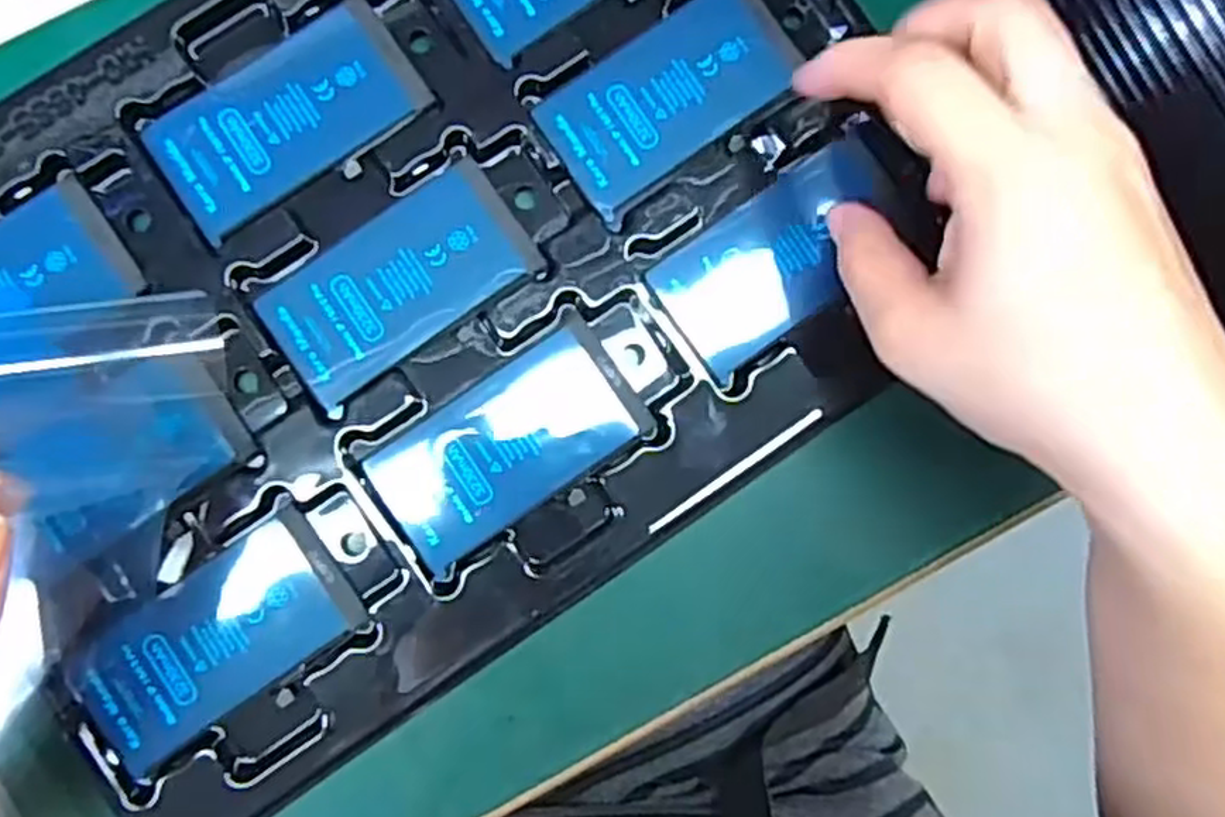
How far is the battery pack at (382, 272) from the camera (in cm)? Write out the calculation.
Edges: (287, 360), (505, 205)
Physical span: about 8.5 cm
Span in the image = sqrt((505 - 287)^2 + (360 - 205)^2) = 267 px
Focal length: about 930 px
Depth = focal length * physical span / span in the image = 930 * 8.5 / 267 = 29.6 cm
